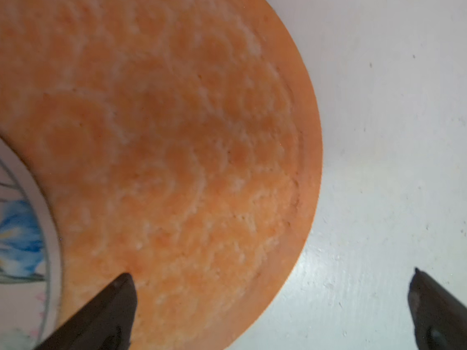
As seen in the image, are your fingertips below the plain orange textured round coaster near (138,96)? Yes.
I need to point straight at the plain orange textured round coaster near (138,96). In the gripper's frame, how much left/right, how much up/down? Go 6.1 cm left and 4.4 cm up.
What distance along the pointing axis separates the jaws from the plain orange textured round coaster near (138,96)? It's 6.2 cm.
